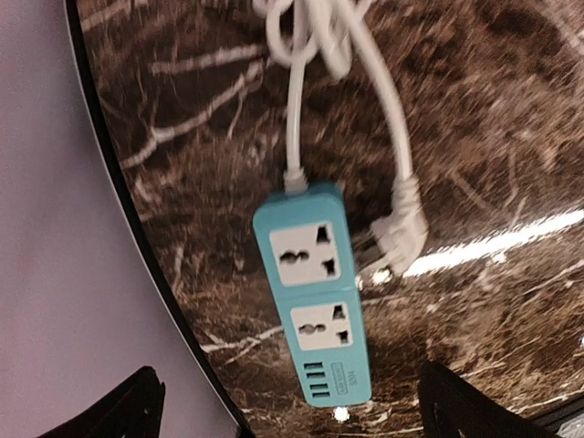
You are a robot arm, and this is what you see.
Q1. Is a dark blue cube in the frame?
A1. No

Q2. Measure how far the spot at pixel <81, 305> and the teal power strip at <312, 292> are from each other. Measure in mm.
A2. 168

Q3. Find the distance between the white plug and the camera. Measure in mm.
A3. 160

